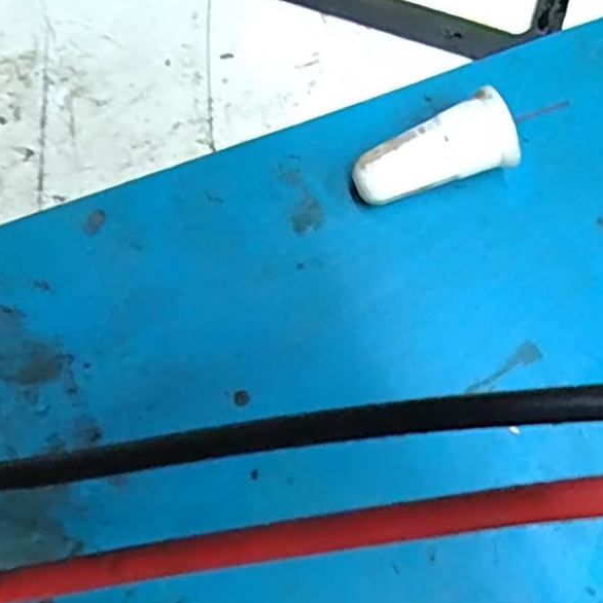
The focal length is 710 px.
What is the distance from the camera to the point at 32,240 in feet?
0.335

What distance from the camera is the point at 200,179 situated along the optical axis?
0.339ft

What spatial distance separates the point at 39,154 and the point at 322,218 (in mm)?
43

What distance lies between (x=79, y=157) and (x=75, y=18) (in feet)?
0.076

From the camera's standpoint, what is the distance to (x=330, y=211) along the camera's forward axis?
0.104m

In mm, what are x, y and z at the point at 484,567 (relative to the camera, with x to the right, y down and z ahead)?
(25, 36, 96)

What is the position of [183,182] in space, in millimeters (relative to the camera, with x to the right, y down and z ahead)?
(-17, -17, 103)

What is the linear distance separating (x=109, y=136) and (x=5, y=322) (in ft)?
0.102

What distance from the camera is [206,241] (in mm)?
102

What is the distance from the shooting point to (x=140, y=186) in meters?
0.103

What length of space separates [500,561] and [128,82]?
8.8 centimetres

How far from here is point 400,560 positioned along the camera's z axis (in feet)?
0.314

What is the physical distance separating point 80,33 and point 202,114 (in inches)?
0.91

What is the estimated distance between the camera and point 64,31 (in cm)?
10.9

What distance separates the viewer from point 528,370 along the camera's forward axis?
0.100m

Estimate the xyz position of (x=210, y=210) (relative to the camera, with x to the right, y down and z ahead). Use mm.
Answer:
(-13, -13, 102)

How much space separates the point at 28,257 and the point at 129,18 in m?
0.040

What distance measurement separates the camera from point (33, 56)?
0.107m
